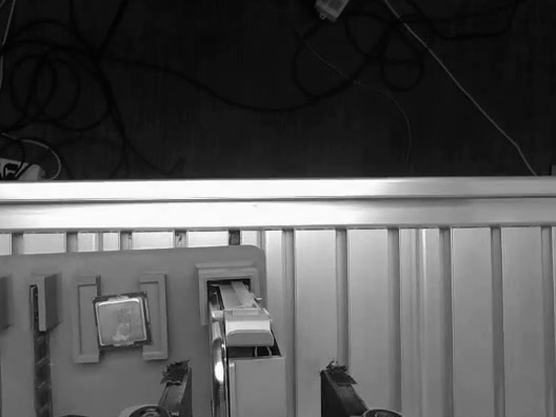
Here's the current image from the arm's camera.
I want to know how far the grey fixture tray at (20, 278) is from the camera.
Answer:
291mm
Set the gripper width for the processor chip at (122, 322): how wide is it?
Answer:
35mm
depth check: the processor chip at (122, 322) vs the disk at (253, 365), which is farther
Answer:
the processor chip
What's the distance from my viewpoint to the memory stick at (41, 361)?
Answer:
279mm
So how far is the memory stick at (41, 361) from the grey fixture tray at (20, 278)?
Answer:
59mm
